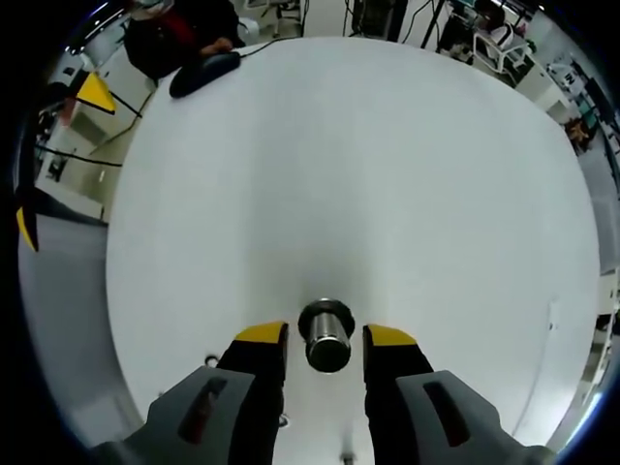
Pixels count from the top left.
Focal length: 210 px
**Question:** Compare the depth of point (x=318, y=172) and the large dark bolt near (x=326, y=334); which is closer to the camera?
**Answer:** It's the large dark bolt near (x=326, y=334).

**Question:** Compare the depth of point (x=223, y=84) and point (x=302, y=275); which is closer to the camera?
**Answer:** It's point (x=302, y=275).

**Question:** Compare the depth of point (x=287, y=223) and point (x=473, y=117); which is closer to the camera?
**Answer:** It's point (x=287, y=223).

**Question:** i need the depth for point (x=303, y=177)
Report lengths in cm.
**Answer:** Close to 15.3 cm.

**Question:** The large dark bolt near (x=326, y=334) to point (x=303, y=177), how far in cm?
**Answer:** Roughly 11.4 cm.

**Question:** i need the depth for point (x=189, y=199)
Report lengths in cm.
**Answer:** Roughly 15.2 cm.

